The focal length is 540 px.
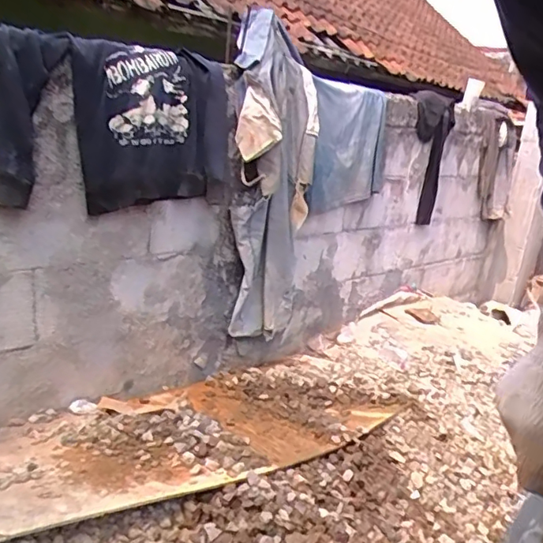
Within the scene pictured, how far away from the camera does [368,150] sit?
74.15 inches

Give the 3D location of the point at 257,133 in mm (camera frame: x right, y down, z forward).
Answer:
(-37, -372, 1464)

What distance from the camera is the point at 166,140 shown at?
134.6cm

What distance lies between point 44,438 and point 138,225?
0.549 m

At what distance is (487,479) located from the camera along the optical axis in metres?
1.401

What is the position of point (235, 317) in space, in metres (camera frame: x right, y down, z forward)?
(-0.109, 0.140, 1.642)

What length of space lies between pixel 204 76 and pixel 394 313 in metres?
1.252

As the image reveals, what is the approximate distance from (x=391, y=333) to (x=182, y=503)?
125.0 centimetres

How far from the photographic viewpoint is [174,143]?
1369mm

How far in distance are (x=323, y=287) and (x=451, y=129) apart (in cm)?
85.4

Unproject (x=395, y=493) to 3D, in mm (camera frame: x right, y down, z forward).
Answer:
(295, 527, 1286)

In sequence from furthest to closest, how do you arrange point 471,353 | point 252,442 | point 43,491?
point 471,353 → point 252,442 → point 43,491

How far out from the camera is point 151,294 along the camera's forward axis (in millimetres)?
1483

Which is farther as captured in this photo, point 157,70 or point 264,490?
point 157,70

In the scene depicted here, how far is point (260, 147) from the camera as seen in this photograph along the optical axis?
1.472 metres

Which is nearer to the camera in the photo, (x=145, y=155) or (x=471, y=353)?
(x=145, y=155)

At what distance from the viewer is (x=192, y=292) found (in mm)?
1582

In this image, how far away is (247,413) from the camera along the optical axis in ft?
4.725

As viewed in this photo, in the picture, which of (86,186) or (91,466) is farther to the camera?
(86,186)

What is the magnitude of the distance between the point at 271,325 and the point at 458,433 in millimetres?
633

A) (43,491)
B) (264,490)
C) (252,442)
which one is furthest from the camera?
(252,442)

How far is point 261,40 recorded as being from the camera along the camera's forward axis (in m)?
1.451

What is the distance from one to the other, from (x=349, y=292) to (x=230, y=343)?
58.1 cm
